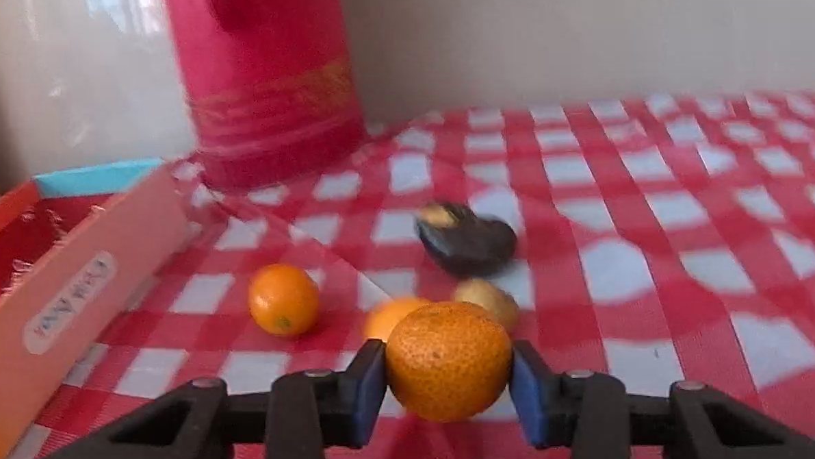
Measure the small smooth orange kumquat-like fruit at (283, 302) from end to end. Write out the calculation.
Real size ≈ 3.3 cm
Edge pixels: (283, 264), (283, 337)
Size in pixels = 337 - 264 = 73 px
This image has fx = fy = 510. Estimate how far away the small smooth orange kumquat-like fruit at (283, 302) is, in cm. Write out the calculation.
Distance = focal length · real size / size in pixels = 510 · 3.3 / 73 = 23.1 cm
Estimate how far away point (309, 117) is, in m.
0.367
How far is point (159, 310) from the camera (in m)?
0.252
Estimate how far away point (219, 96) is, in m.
0.341
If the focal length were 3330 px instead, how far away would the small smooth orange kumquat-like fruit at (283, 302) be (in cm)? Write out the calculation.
Distance = focal length · real size / size in pixels = 3330 · 3.3 / 73 = 150.5 cm
